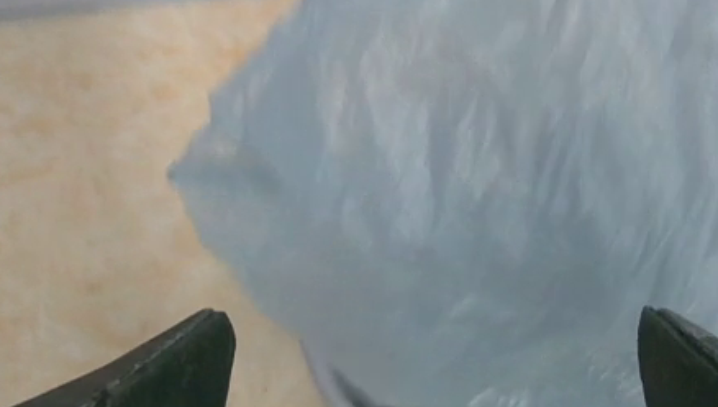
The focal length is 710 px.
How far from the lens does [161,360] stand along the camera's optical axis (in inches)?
4.58

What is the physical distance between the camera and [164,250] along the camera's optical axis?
0.652 m

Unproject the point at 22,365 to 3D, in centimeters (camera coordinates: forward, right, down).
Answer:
(59.4, -26.9, 13.1)

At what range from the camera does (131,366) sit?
0.114 m

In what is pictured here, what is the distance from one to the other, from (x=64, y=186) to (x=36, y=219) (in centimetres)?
3.9

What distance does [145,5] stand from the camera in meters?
0.788

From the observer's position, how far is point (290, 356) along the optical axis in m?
0.610

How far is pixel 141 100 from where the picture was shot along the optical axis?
72.7 centimetres

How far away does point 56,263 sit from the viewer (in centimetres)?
63.8

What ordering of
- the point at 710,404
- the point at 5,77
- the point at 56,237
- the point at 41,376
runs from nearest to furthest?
the point at 710,404 < the point at 41,376 < the point at 56,237 < the point at 5,77

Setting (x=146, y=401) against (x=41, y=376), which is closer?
(x=146, y=401)

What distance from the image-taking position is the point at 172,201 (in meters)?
0.676

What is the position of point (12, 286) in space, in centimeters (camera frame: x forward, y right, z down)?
(62.5, -28.9, 7.1)

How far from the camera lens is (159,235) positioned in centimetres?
65.7

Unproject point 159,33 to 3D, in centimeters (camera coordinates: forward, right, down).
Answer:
(77.1, -20.4, -17.6)

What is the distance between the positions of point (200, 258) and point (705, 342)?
1.872 feet

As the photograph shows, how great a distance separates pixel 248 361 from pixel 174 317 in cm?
7.5

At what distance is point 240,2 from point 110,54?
0.486 ft

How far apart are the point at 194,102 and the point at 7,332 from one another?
0.889 ft

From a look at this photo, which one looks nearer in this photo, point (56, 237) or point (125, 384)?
point (125, 384)

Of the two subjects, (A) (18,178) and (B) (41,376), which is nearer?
(B) (41,376)

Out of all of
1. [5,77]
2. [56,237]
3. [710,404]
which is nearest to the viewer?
[710,404]

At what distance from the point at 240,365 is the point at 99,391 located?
1.697 ft
